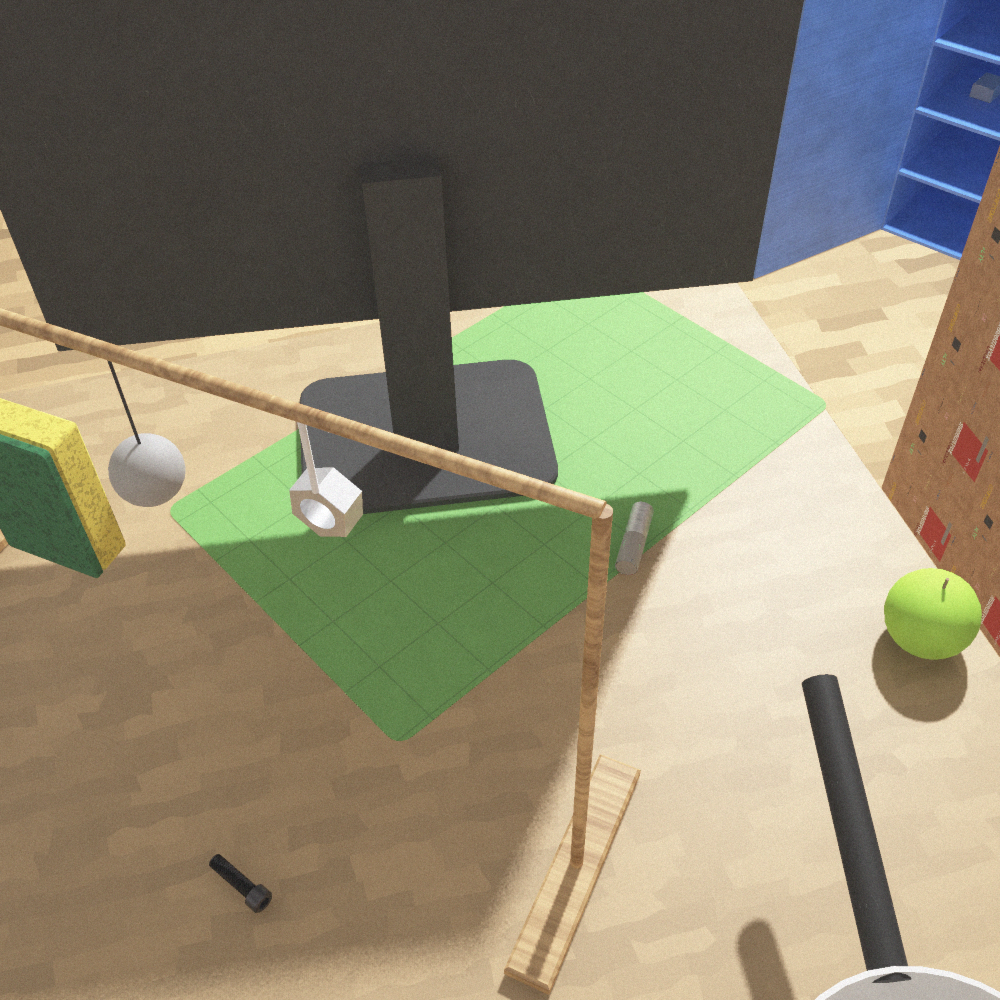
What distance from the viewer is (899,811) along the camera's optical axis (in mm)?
749

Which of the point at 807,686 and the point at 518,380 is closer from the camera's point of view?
the point at 807,686

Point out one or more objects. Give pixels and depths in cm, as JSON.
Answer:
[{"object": "monitor", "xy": [386, 184], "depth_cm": 77.1}, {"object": "bolt", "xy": [242, 884], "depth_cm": 71.1}]

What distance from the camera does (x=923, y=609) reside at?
79.2 centimetres

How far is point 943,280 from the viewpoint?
232.0cm

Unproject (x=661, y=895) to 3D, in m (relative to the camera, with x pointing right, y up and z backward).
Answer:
(0.104, -0.254, -0.714)

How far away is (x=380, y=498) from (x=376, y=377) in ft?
0.504

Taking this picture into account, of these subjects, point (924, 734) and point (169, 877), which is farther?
point (924, 734)

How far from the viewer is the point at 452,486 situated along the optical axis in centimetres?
94.3

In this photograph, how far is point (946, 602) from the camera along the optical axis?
2.593 ft

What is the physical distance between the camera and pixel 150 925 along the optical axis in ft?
2.319

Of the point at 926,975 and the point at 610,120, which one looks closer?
the point at 926,975

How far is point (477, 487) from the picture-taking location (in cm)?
94.2

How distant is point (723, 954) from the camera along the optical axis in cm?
68.8

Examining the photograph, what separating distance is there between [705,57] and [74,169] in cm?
43.8

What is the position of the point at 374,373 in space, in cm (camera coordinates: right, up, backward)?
(-11.8, 11.8, -104.2)

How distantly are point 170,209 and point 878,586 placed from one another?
0.605m

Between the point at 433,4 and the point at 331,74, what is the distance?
81 millimetres
